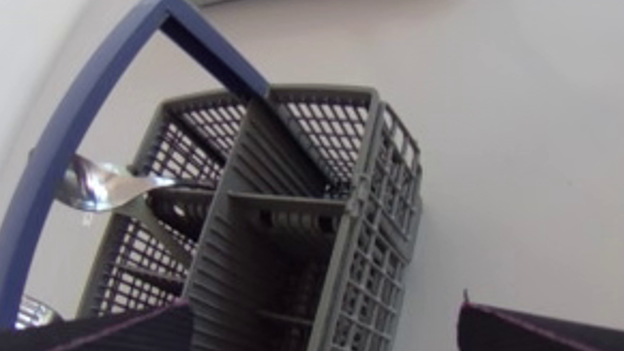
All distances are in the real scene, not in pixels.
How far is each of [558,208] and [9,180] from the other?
0.65 meters

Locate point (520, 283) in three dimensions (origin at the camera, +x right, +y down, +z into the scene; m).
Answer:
(0.127, 0.066, 0.273)

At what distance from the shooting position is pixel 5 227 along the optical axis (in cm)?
14.2

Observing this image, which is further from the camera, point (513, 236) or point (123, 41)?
point (513, 236)

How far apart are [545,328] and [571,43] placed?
331mm

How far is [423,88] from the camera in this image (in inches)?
14.56

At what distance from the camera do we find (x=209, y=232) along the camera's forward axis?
0.24 m

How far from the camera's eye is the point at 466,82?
0.36 m

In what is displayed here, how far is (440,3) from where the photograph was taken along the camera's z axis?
1.336 ft

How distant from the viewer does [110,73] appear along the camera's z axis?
16.9 centimetres

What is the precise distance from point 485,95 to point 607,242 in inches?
5.64

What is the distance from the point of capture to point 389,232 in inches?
10.14

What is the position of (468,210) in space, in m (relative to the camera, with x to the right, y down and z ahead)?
(0.103, 0.023, 0.309)

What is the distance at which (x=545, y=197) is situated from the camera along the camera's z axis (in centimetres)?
29.0

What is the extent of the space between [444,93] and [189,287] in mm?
241

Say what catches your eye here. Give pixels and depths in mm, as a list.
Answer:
- spoon (114, 180): 257 mm
- grey cutlery basket (279, 311): 283 mm

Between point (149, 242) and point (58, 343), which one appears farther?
point (149, 242)

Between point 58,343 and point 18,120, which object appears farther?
point 18,120
